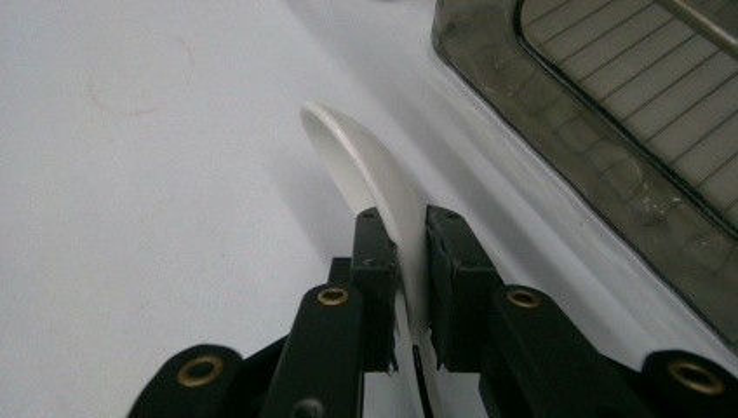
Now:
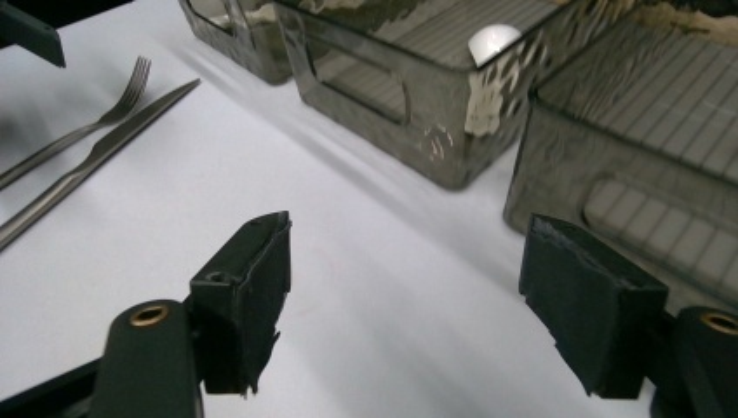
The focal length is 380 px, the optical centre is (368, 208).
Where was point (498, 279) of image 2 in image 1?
[399, 114]
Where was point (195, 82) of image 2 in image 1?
out of view
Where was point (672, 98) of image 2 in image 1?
out of view
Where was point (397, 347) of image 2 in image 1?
[243, 173]
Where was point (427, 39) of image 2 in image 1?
out of view
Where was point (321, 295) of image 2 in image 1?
[168, 97]
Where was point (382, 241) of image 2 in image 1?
[266, 44]
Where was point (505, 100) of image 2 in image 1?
out of view
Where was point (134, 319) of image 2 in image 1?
on the gripper
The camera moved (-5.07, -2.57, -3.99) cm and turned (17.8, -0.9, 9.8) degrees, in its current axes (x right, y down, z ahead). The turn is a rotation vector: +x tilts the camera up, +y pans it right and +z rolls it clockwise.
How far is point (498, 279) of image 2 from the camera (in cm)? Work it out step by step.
In image 1: (399, 114)
Lens distortion: small
Corrected for the turn = (399, 114) rotated by (-17.8, 0.9, -9.8) degrees = (398, 229)
Parallax in x = 398 − 498 = -100 px
Pixels from centre = 398 − 368 = 30 px
Depth = (focal length × move right − pixels from centre × move ahead) / parallax = (380 × (-5.07) − 30 × (-3.99)) / (-100) = (-1926.6 − (-119.7)) / (-100) = -1806.9 / (-100) = 18.1 cm
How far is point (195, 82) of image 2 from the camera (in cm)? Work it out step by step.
In image 1: out of view, so can't triangulate
Depth by eye ≈ 31.9 cm
